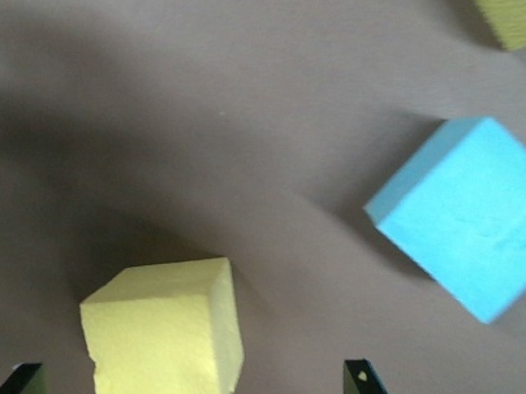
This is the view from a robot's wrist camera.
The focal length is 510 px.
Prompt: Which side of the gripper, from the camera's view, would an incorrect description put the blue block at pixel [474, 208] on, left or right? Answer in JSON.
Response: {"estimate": "left"}

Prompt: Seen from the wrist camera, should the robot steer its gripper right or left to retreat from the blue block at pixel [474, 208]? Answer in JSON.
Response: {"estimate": "left"}

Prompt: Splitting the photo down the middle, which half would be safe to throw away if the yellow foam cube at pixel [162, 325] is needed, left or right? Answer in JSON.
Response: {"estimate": "right"}

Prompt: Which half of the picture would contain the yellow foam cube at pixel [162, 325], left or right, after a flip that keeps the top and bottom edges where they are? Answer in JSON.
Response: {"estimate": "right"}

